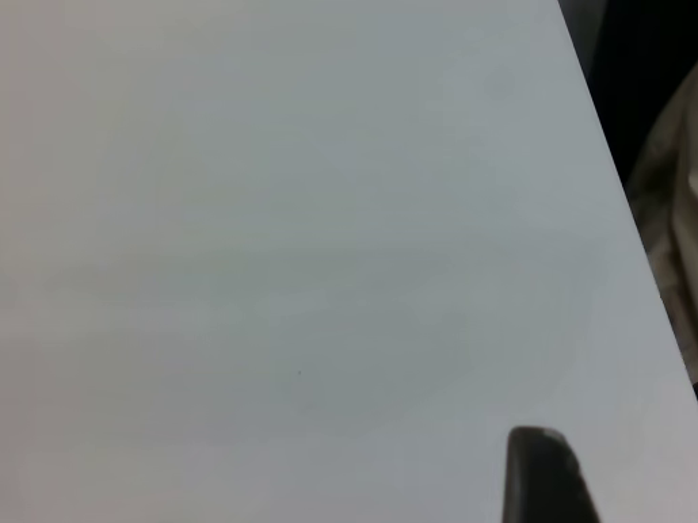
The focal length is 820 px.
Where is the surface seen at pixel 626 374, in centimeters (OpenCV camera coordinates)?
(17.5, 7.1, 52.3)

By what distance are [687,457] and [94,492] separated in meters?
0.347

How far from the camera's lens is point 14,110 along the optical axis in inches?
23.88

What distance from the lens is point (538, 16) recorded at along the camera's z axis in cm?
68.6

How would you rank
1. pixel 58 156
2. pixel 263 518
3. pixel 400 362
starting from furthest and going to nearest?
pixel 58 156 > pixel 400 362 > pixel 263 518

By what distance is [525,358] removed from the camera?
0.525 meters

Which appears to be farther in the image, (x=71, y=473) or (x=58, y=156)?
(x=58, y=156)

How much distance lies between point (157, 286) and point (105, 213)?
0.230 feet

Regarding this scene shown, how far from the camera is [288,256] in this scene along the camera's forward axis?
1.820 feet

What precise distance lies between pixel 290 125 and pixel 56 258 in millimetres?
192

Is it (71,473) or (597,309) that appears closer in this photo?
(71,473)

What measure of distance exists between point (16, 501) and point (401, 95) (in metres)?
0.386

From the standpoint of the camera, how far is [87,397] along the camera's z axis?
1.629 feet

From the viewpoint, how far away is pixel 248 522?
464 millimetres

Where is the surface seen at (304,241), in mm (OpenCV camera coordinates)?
(-31, -13, 562)

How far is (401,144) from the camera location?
1.999 ft

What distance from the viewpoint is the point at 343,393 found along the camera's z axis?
19.93 inches

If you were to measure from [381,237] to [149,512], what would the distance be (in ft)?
0.755

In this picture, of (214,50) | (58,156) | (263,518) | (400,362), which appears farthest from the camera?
(214,50)

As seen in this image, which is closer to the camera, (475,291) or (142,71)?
(475,291)

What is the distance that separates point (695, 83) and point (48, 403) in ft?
2.251

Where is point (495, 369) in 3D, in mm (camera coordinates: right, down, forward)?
(92, 68, 520)

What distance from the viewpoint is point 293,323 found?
529mm
